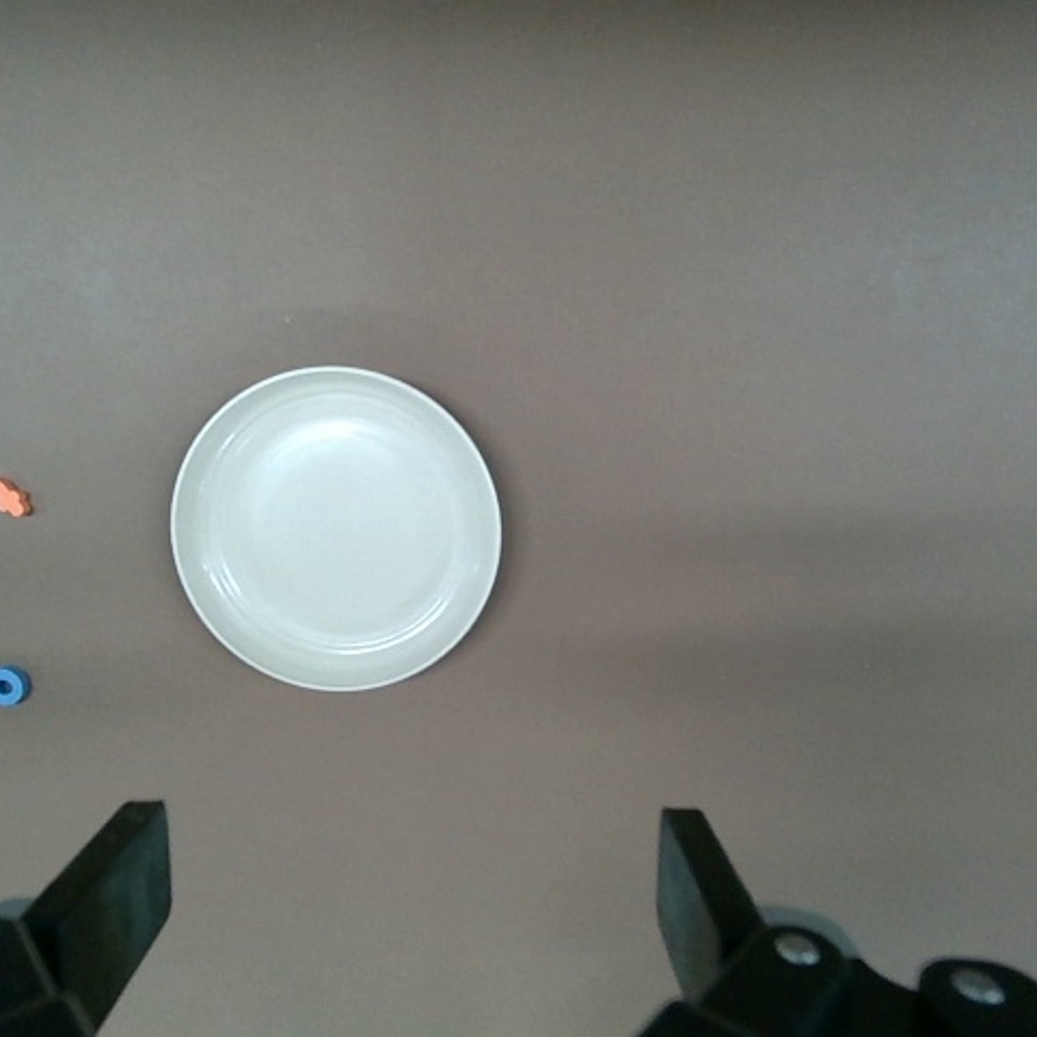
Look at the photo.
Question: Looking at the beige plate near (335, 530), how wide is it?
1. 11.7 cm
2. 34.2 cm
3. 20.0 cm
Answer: 3

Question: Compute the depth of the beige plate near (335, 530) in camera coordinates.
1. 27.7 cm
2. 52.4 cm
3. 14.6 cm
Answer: 2

